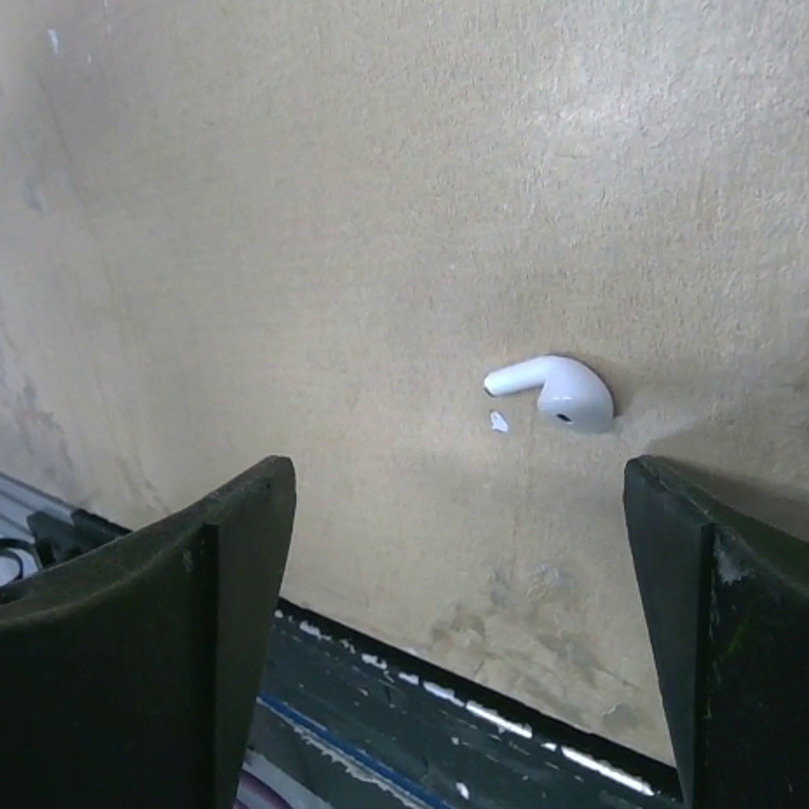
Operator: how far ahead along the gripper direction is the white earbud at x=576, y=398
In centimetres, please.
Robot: 0.8 centimeters ahead.
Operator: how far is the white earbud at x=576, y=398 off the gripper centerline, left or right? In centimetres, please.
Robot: About 2.4 centimeters right.
